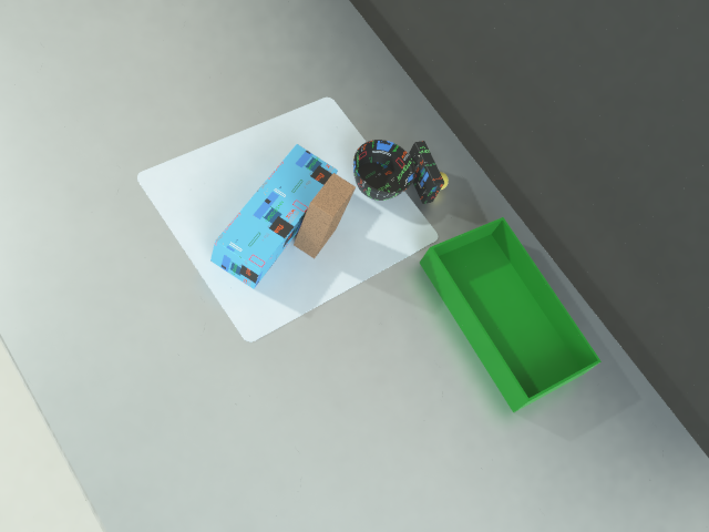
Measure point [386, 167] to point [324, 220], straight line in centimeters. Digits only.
22.7
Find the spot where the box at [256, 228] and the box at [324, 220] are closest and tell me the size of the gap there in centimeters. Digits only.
0.6
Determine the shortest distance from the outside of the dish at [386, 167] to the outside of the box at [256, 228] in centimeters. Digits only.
3.3
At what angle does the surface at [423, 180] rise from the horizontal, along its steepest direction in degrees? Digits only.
90
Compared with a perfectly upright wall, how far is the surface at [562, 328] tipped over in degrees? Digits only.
1
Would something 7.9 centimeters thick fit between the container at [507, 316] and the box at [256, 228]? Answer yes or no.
Yes.
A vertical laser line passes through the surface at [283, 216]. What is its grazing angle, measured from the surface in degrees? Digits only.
90
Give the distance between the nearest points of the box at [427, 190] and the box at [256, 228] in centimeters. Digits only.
13.8
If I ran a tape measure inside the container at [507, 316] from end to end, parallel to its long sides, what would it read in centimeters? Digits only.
24.7
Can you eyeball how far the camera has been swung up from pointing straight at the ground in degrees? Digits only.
32
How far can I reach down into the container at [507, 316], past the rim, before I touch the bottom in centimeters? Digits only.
4.3
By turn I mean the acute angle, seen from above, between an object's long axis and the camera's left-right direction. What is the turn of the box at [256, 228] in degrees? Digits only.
60
